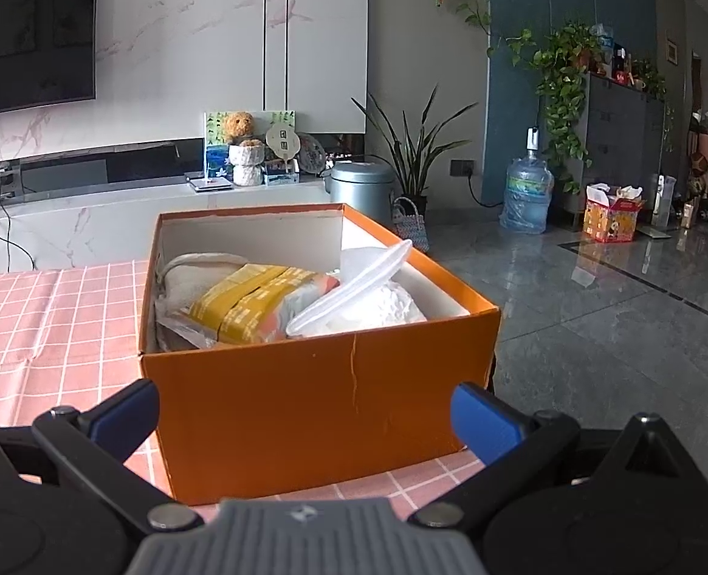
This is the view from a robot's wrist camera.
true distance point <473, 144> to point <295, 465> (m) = 2.41
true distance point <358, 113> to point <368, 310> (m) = 1.88
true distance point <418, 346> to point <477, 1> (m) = 2.45
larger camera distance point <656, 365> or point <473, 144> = point <473, 144>
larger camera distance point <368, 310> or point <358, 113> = point <358, 113>
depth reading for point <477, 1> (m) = 2.04
